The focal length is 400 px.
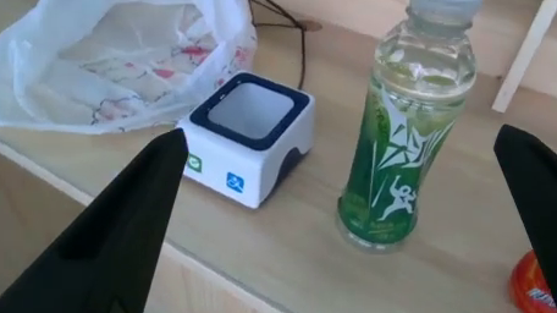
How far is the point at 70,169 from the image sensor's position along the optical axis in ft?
1.301

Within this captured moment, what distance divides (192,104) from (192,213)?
153mm

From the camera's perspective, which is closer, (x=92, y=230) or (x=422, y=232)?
(x=92, y=230)

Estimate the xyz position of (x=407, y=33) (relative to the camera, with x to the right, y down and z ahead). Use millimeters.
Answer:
(78, -74, 234)

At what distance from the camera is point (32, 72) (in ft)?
1.535

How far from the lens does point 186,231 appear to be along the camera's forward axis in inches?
13.72

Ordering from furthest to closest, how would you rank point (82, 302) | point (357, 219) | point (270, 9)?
point (270, 9) → point (357, 219) → point (82, 302)

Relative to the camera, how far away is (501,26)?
54.2cm

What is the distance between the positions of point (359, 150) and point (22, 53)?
0.406 m

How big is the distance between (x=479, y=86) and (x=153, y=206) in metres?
0.575

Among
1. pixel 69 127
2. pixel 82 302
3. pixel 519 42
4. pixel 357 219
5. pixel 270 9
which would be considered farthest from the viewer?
pixel 270 9

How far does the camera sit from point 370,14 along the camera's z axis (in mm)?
652

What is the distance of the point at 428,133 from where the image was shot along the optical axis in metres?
0.249

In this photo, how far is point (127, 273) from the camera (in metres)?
0.086

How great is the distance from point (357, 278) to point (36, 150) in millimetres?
331

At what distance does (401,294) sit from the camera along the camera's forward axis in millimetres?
308

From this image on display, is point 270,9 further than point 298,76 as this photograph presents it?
Yes

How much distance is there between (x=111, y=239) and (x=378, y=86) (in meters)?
0.199

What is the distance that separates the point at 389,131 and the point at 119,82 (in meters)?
0.383

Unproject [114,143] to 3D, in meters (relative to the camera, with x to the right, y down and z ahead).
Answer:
(-0.168, -0.013, 0.428)

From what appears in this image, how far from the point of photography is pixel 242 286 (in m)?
0.312

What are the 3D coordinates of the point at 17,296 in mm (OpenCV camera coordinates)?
(-43, 23, 71)

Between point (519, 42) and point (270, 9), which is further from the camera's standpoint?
point (270, 9)
